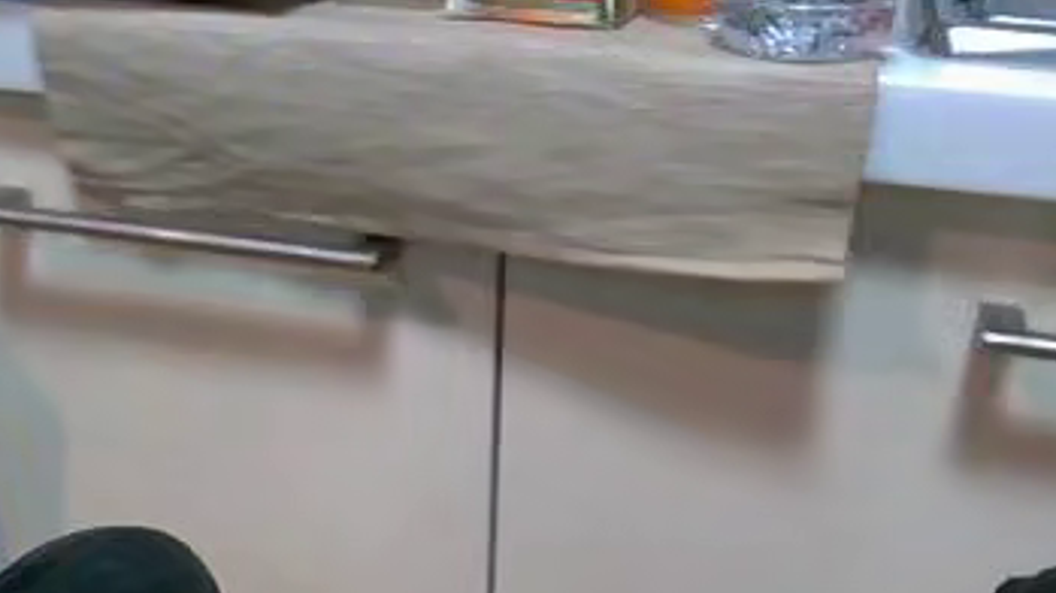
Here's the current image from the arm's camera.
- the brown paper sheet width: 8.6cm.
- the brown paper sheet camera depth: 48.2cm.
